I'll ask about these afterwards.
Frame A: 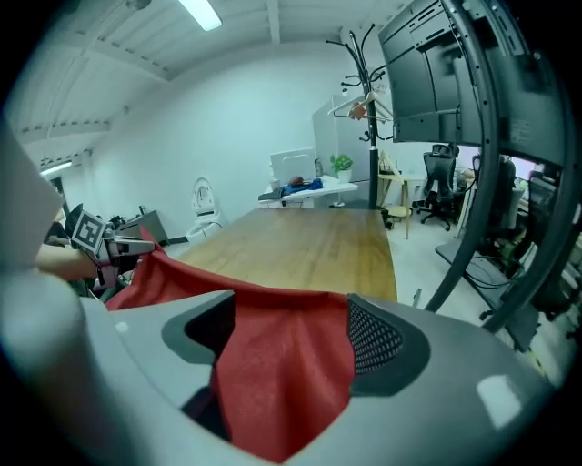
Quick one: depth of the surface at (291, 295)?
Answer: 201 mm
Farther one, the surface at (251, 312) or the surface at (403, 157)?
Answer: the surface at (403, 157)
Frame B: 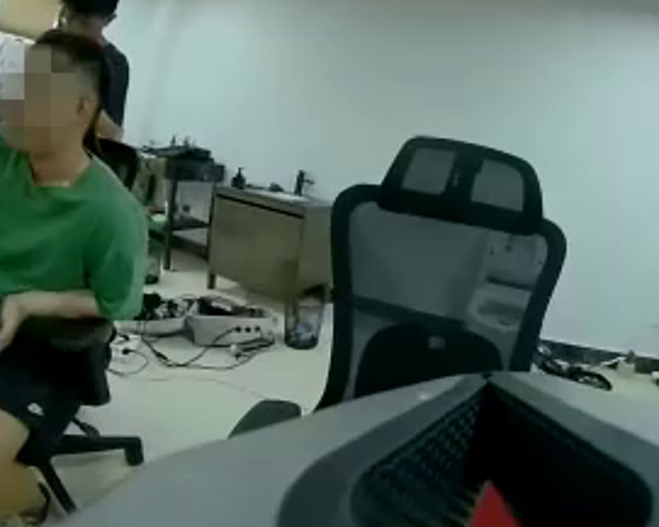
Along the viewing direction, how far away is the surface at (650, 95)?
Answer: 1408 mm
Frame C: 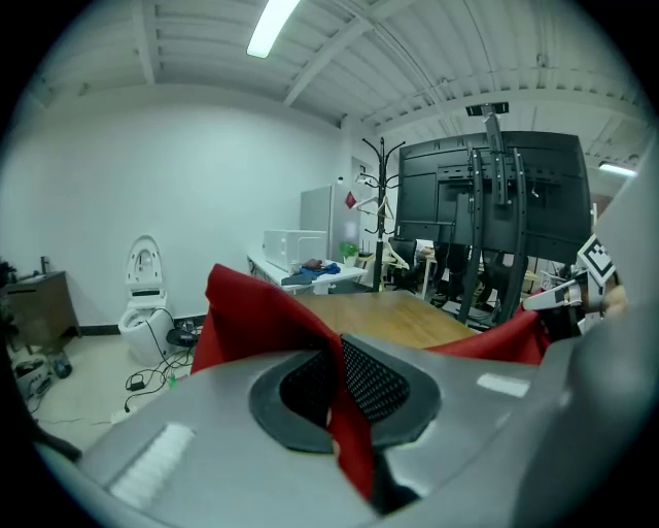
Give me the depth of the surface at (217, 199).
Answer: 1232 mm
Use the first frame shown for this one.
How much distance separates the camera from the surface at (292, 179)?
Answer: 837 mm
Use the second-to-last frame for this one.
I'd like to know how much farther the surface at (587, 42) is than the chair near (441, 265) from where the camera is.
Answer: 825 mm
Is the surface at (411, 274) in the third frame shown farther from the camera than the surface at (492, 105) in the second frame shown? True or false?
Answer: true
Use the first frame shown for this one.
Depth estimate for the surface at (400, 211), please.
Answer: 1367 mm
